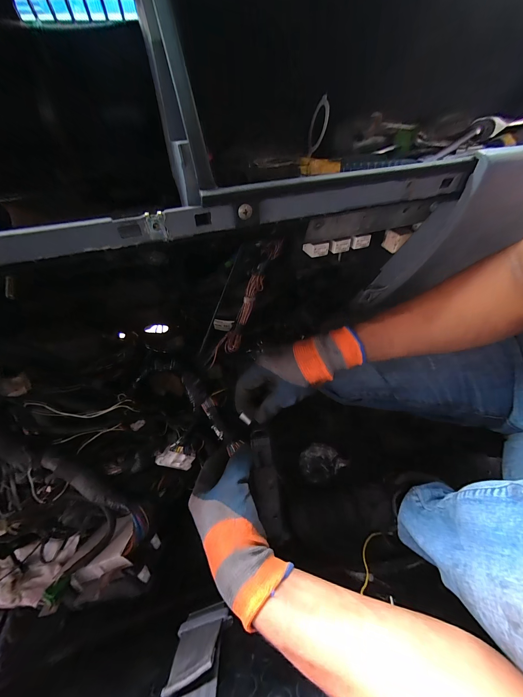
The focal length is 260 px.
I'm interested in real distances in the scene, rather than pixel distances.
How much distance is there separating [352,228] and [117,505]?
1.481 ft

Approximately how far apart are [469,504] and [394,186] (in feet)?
0.95

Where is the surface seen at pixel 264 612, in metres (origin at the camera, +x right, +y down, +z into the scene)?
(0.002, 0.211, 0.207)

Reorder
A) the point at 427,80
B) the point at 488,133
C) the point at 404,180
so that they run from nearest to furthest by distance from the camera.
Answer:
1. the point at 404,180
2. the point at 427,80
3. the point at 488,133

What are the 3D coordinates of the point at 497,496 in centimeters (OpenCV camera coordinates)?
(18.6, 11.7, 20.4)

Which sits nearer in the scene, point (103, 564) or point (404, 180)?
point (404, 180)

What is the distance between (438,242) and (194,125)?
27.2 centimetres

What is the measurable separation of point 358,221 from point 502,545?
0.30m

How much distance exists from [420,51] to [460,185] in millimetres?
124

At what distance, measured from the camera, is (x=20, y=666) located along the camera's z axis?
344 millimetres

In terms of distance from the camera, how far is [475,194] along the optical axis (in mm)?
246

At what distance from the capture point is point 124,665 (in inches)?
12.22

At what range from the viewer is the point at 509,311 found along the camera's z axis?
27.3 cm

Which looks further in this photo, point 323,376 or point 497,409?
point 497,409

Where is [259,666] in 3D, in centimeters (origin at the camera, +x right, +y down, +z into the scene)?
(-0.2, 30.7, 25.0)

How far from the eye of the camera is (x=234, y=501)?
261mm

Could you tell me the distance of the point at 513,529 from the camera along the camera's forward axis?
17.4 centimetres

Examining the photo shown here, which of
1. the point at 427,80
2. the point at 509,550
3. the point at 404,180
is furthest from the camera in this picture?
the point at 427,80

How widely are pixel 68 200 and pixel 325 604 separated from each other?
1.682ft

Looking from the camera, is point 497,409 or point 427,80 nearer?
point 427,80

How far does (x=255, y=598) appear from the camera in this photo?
0.21 meters

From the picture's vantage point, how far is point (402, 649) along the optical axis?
0.18 metres

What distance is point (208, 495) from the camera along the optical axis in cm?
28.0
